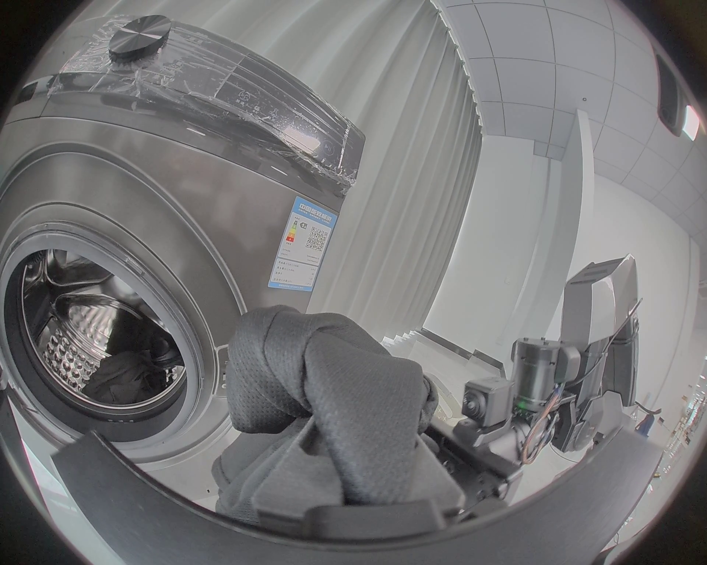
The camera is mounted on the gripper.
Operator: Please compare the spot at pixel <203, 229> and the spot at pixel <385, 261> and say which is nearer to the camera.
Robot: the spot at pixel <203, 229>
Operator: Please compare the spot at pixel <442, 237> and the spot at pixel <440, 318> and say which is nearer to the camera.
Robot: the spot at pixel <442, 237>
Operator: Please compare the spot at pixel <476, 125> and the spot at pixel <474, 437> and say which is nearer to the camera.
Robot: the spot at pixel <474, 437>
Operator: Depth to the spot at pixel <461, 299>, please.
Robot: about 2.10 m
Operator: So how far is the spot at pixel <461, 299> from the spot at pixel <474, 437>?
Robot: about 2.34 m
Operator: How far off is the spot at pixel <442, 237> from the spot at pixel <476, 125>?
Robot: about 1.44 m
